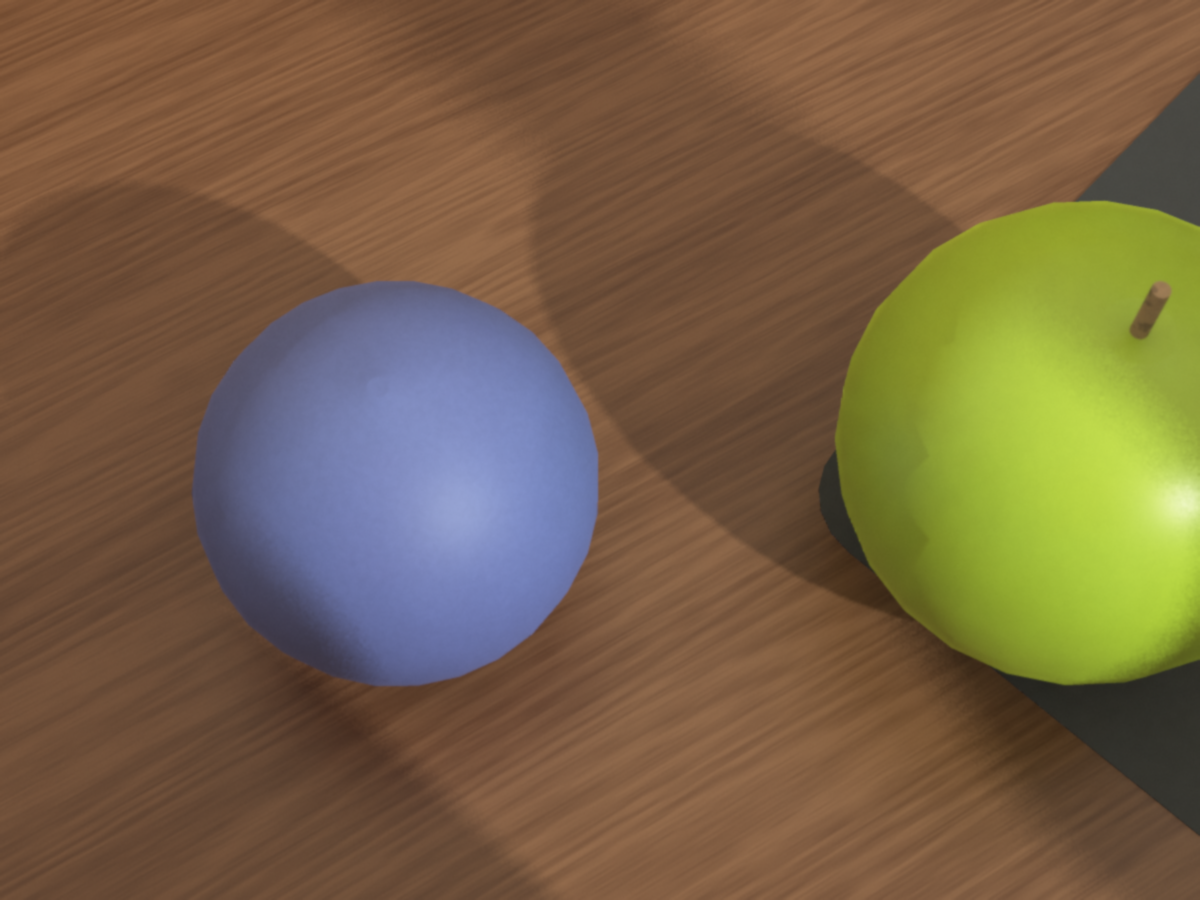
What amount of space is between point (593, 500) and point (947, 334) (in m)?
0.054

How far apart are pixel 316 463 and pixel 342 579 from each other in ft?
0.051

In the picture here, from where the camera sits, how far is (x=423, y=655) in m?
0.247

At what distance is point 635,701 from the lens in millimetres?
280

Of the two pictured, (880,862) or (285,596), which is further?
(880,862)

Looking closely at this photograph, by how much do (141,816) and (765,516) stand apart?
107 millimetres

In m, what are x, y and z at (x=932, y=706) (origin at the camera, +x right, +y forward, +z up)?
(0.051, 0.280, -0.039)

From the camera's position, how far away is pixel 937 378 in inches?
9.52

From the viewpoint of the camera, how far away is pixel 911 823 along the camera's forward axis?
27.2 centimetres

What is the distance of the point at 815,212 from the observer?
1.051 ft

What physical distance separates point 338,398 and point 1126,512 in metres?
0.102

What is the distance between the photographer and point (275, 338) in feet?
0.817

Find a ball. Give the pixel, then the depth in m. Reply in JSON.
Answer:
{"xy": [395, 483], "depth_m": 0.235}

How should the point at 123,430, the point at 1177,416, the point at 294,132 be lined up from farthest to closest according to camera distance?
1. the point at 294,132
2. the point at 123,430
3. the point at 1177,416

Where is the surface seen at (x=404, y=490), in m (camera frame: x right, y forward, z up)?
(-0.025, 0.235, -0.005)

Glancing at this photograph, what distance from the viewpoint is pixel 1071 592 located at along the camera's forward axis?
23.7 centimetres

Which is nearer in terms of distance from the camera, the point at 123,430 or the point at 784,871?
the point at 784,871

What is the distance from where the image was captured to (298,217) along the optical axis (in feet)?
1.046
